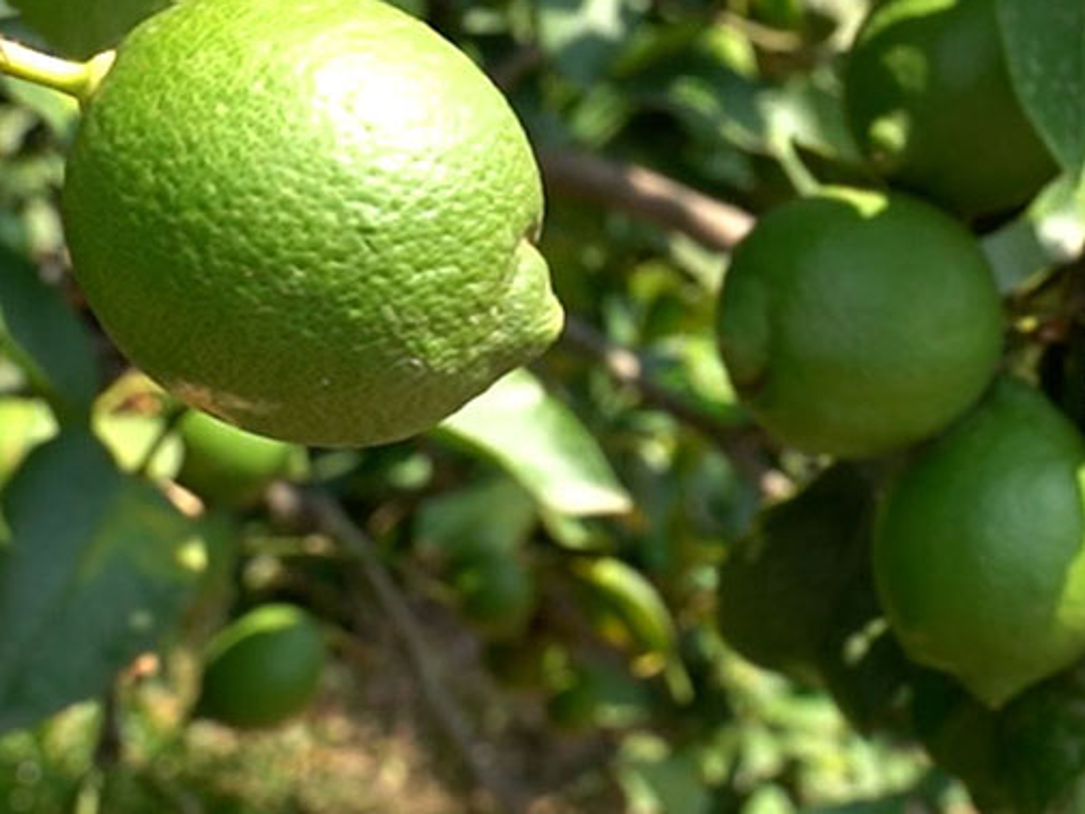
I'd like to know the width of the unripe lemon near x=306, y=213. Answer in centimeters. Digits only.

5.4

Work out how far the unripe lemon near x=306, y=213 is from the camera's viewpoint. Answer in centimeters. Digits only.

40.5

